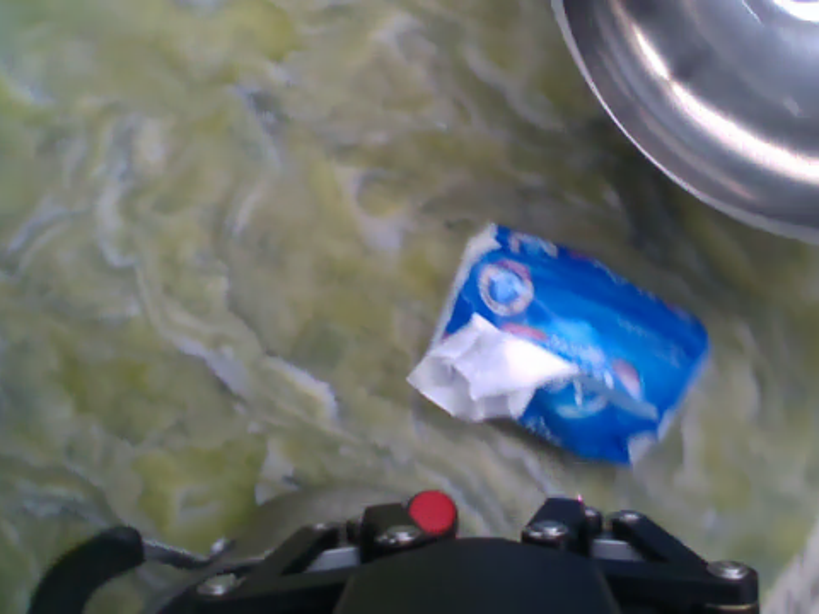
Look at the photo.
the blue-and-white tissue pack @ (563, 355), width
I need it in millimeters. 140
